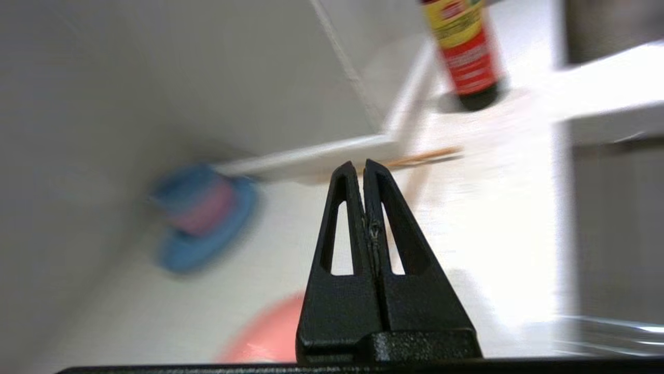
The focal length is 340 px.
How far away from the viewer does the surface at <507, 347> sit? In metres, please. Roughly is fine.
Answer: About 0.19 metres from the camera.
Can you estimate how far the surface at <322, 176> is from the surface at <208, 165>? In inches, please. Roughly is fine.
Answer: The distance is about 10 inches.
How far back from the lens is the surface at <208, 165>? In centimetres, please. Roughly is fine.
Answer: It's 65 centimetres away.
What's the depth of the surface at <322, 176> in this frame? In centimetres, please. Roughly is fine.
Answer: I'd estimate 51 centimetres.
